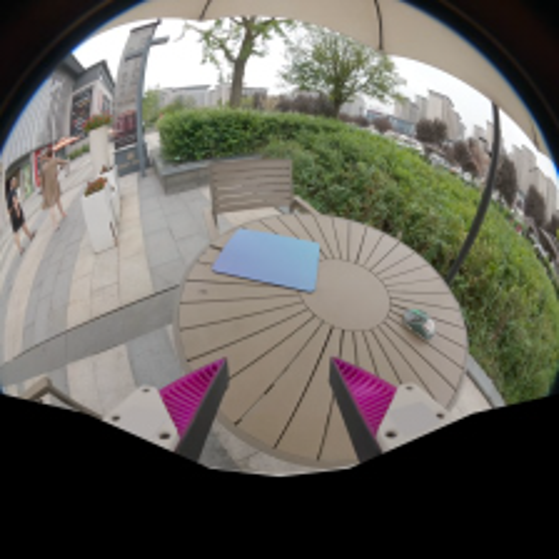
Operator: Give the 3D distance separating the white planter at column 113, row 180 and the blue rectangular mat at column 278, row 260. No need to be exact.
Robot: 275 centimeters
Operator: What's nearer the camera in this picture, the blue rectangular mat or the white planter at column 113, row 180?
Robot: The blue rectangular mat
